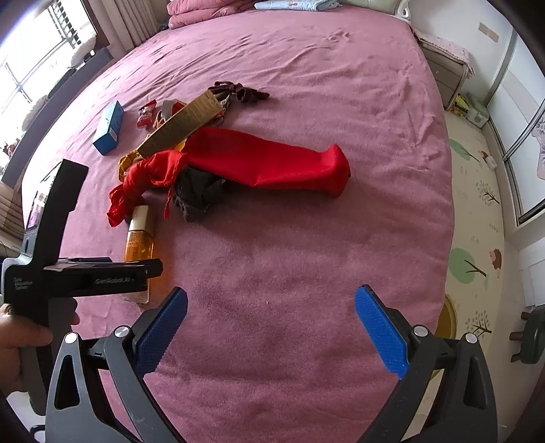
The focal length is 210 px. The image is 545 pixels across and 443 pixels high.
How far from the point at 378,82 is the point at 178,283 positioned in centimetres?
49.9

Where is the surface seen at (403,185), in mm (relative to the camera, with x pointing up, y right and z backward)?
(57, 174, -232)

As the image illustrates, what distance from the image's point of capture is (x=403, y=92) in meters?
0.300

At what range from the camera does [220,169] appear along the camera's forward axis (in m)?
0.213

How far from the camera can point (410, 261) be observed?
0.198 m

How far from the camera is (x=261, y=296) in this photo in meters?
0.200

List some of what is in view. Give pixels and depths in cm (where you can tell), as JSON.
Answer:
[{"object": "nightstand", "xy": [446, 75]}, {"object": "blue box", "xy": [109, 128], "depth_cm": 31.0}, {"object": "patterned floor mat", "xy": [476, 211]}]

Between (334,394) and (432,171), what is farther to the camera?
(432,171)

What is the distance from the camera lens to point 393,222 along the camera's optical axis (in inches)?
8.49

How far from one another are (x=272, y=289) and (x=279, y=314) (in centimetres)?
2.6

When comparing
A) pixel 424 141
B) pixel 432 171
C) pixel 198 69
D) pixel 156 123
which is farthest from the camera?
pixel 198 69

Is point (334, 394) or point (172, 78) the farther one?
point (172, 78)

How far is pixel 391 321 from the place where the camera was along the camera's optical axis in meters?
0.076

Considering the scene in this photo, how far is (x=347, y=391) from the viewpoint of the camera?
0.501ft

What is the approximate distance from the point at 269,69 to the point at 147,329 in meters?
0.486

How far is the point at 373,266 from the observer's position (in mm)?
201

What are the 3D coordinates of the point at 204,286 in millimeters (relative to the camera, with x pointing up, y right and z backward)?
(-60, -71, -207)

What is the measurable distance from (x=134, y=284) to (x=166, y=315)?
7.4 centimetres
